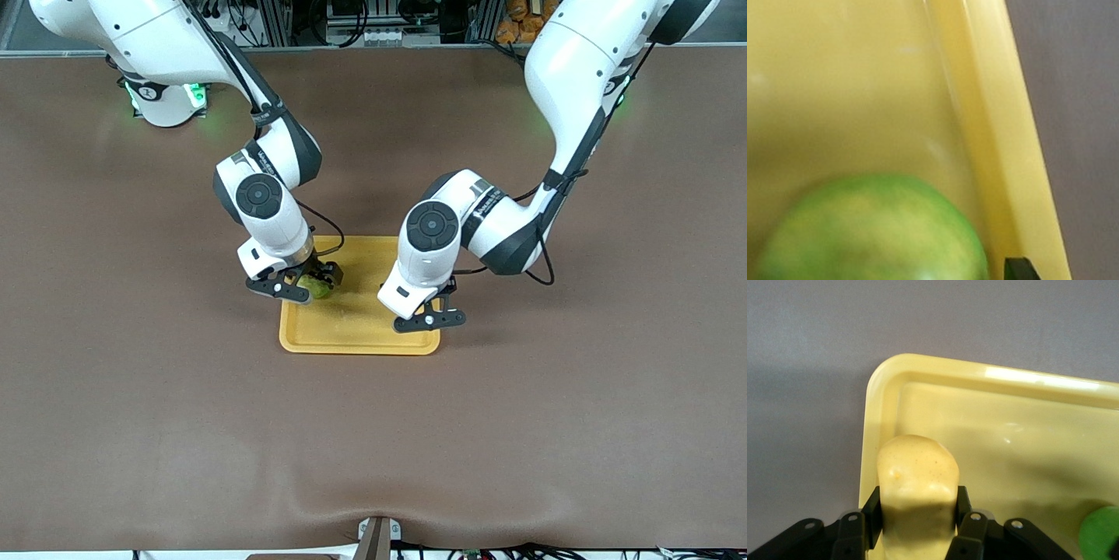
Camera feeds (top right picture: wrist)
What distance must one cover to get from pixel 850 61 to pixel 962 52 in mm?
46

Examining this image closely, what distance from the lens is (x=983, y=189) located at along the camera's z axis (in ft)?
0.618

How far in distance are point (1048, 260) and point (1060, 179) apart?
3.7 centimetres

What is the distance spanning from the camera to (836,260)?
138mm

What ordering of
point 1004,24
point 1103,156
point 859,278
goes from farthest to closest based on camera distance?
point 1103,156 → point 1004,24 → point 859,278

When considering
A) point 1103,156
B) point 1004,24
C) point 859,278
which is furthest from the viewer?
point 1103,156

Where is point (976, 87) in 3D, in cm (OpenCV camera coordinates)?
(1.5, -1.8, 16.8)

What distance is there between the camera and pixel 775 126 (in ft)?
0.636

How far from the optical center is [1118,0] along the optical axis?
0.188 meters

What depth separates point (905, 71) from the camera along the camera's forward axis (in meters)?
0.188

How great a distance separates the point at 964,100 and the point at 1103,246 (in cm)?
8.6

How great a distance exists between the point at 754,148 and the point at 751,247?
0.141 ft

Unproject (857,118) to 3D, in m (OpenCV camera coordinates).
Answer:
(-0.030, -0.009, 0.192)

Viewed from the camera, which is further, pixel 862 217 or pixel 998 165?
pixel 998 165

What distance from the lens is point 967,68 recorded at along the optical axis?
171mm

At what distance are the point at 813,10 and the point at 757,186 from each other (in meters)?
0.076

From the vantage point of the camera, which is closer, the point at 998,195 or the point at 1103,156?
the point at 998,195

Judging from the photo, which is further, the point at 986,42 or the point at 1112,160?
the point at 1112,160

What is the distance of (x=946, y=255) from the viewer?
146mm

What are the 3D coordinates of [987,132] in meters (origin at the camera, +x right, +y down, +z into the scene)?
(0.019, -0.003, 0.171)

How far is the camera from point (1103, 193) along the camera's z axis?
0.670 feet

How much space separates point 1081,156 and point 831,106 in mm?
101

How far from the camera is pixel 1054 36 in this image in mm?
190
